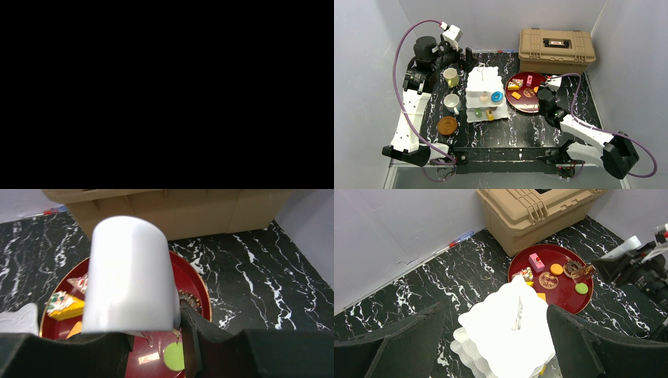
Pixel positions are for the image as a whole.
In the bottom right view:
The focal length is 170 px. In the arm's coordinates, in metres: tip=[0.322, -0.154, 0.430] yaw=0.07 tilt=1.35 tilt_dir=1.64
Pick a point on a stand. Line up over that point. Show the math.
Stand: pixel (503, 325)
Spot straight below the gripper: (493, 337)
Offset right in the image ≈ 0.017 m
Offset up in the image ≈ 0.023 m
Image right, in the arm's axes = (cos(yaw), sin(yaw)) = (cos(0.07), sin(0.07)) = (0.998, 0.070)
Image up, in the arm's axes = (-sin(yaw), cos(yaw)) = (-0.070, 0.998)
Move = offset right × image right + offset up × image up = 0.017 × (0.998, 0.070) + 0.023 × (-0.070, 0.998) = (0.015, 0.024) m
Goal = tip + move = (0.322, -0.154) + (0.015, 0.024) = (0.337, -0.130) m
Distance to move = √(0.015² + 0.024²) = 0.028 m
Lined up before the move (within 0.02 m)? 0.028 ≥ 0.02, so no
